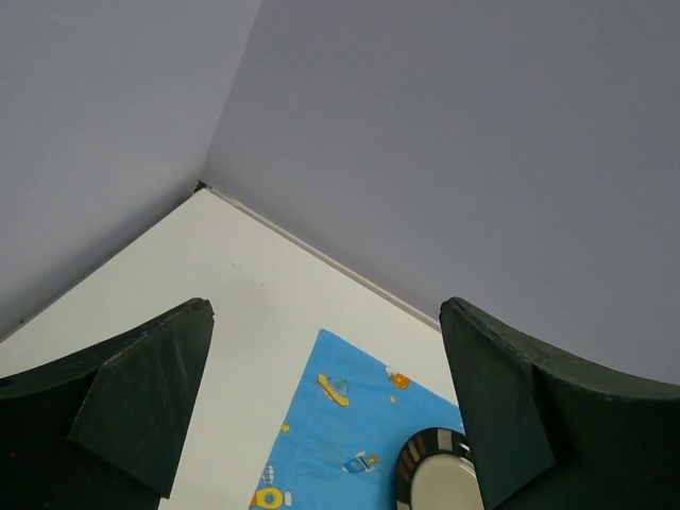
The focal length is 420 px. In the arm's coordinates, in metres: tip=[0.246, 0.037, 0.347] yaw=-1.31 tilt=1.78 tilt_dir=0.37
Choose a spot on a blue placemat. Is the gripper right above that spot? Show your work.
Blue placemat: at (355, 411)
Going straight down, the gripper lands: below the image
Offset right in the image ≈ 0.207 m
Offset up in the image ≈ 0.208 m
Image right, in the arm's axes = (cos(yaw), sin(yaw)) = (cos(-1.31), sin(-1.31)) = (0.258, -0.966)
Image up, in the arm's axes = (-sin(yaw), cos(yaw)) = (0.966, 0.258)
Move = offset right × image right + offset up × image up = 0.207 × (0.258, -0.966) + 0.208 × (0.966, 0.258) = (0.254, -0.146) m
Goal = tip + move = (0.246, 0.037) + (0.254, -0.146) = (0.500, -0.109) m
Distance to move = √(0.254² + (-0.146)²) = 0.293 m
Lined up (within 0.02 m)? 0.293 ≥ 0.02, so no
